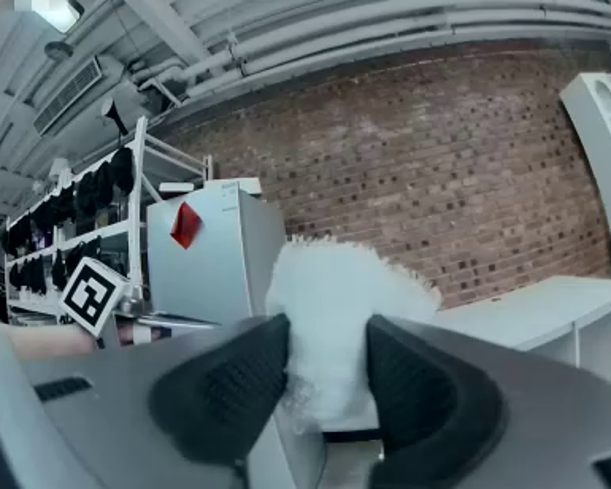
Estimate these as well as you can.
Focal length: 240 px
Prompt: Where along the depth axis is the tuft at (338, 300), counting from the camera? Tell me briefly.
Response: Depth: 11.2 centimetres.

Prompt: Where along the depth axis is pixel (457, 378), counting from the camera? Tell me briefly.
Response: Depth: 5.9 centimetres.

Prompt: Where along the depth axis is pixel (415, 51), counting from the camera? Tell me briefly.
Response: Depth: 127.5 centimetres.

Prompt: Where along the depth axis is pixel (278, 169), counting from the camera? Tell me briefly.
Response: Depth: 153.8 centimetres.

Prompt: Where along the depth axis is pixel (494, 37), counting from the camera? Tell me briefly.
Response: Depth: 107.0 centimetres.

